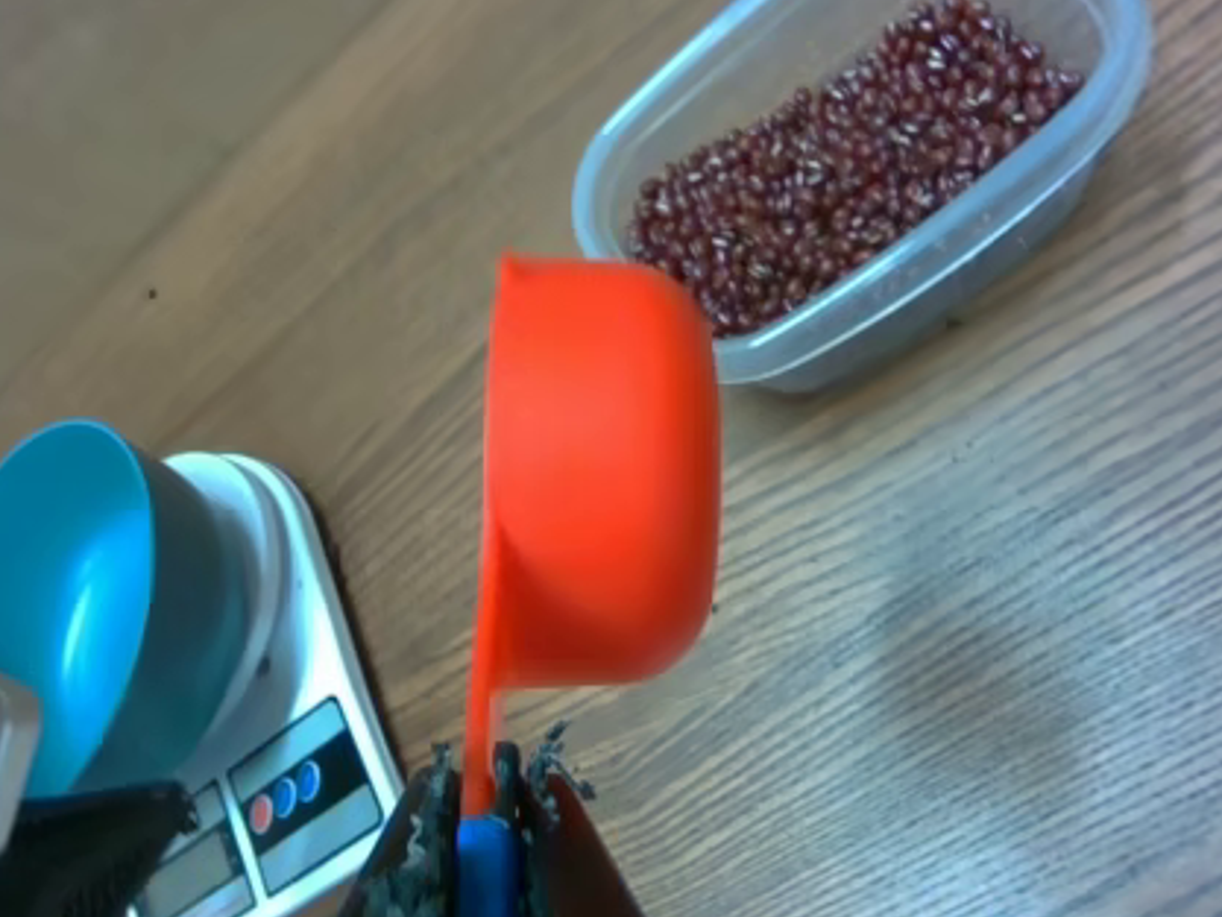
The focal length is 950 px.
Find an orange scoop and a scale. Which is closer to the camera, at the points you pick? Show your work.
Orange scoop: pixel (599, 549), depth ≈ 9.5 cm
Scale: pixel (285, 777), depth ≈ 38.7 cm
Depths: 9.5 < 38.7
Answer: orange scoop
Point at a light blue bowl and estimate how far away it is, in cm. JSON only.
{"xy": [86, 593], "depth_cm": 45.6}
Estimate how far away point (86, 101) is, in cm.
53.8
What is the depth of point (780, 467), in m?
0.332
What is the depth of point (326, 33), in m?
0.555
